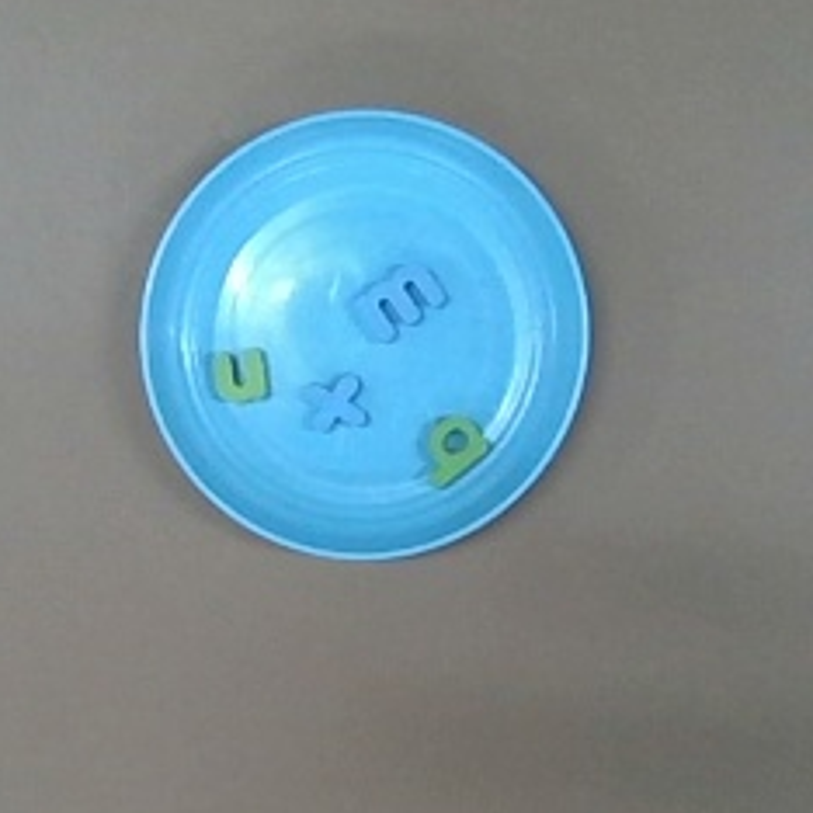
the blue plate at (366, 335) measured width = 0.201 metres
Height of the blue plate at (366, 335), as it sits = 0.020 metres
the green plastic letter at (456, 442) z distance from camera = 0.617 metres
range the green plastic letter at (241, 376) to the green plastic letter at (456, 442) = 0.103 metres
